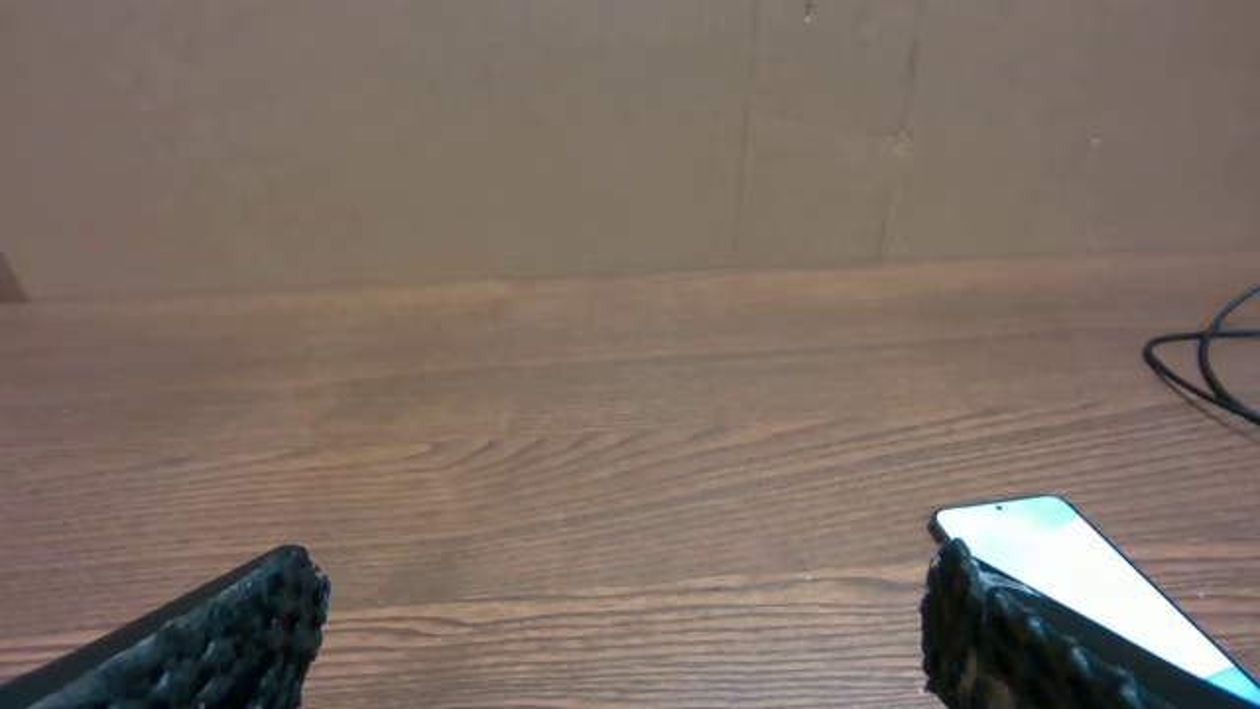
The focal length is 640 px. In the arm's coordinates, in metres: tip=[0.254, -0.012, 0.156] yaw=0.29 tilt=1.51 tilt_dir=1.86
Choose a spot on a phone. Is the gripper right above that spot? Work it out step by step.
Phone: pixel (1030, 534)
Spot straight below the gripper: below the image
Error right in the image ≈ 0.199 m
Error up in the image ≈ 0.165 m
Image right, in the arm's axes = (cos(yaw), sin(yaw)) = (cos(0.29), sin(0.29)) = (0.958, 0.286)
Image up, in the arm's axes = (-sin(yaw), cos(yaw)) = (-0.286, 0.958)
Move = error right × image right + error up × image up = 0.199 × (0.958, 0.286) + 0.165 × (-0.286, 0.958) = (0.143, 0.215) m
Goal = tip + move = (0.254, -0.012) + (0.143, 0.215) = (0.397, 0.203) m
Distance to move = √(0.143² + 0.215²) = 0.258 m
Lined up (within 0.02 m)? 0.258 ≥ 0.02, so no
